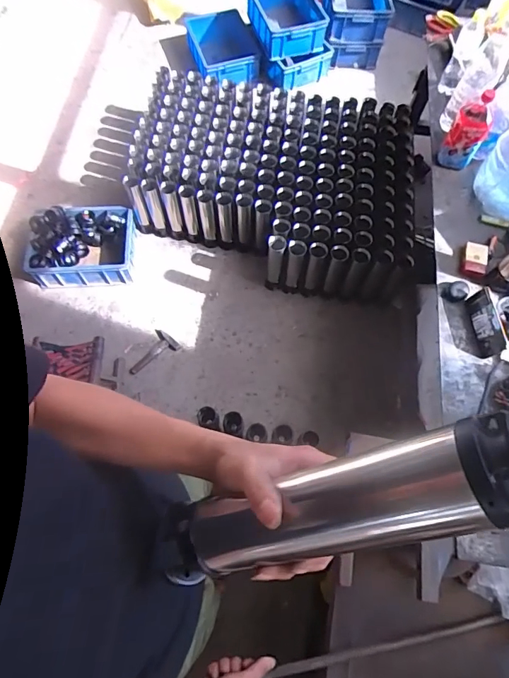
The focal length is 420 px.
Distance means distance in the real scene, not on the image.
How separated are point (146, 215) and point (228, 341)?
2.241ft

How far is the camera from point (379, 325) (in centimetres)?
169.1

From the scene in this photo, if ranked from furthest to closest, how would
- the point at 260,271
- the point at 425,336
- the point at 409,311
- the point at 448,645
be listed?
the point at 260,271, the point at 409,311, the point at 425,336, the point at 448,645

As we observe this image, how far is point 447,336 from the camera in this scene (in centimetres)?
106.6

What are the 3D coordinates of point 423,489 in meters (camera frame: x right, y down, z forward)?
(0.104, 0.093, 0.259)

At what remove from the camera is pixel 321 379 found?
1655mm

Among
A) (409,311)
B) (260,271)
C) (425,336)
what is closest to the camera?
(425,336)

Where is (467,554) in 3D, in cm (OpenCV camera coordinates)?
(32.0, 32.3, 63.3)

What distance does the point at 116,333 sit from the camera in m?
1.772

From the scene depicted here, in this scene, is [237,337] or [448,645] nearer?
[448,645]

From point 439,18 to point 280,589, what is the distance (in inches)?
81.43

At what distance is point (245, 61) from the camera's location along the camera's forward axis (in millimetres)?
2203

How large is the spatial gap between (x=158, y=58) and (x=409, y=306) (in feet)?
6.727

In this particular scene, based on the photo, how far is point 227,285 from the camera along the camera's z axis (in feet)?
6.061

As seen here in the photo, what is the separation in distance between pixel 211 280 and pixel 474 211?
3.426 ft

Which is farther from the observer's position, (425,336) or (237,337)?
(237,337)

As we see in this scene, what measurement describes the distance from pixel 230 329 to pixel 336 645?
3.962 feet

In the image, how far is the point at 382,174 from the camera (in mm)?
1707

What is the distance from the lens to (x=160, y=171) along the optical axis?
1.684m

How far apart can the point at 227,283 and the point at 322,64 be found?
1.407m

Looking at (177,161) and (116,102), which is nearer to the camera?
(177,161)

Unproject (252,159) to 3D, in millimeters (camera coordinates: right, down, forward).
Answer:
(-10, -730, 1719)

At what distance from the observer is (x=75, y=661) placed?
13.59 inches
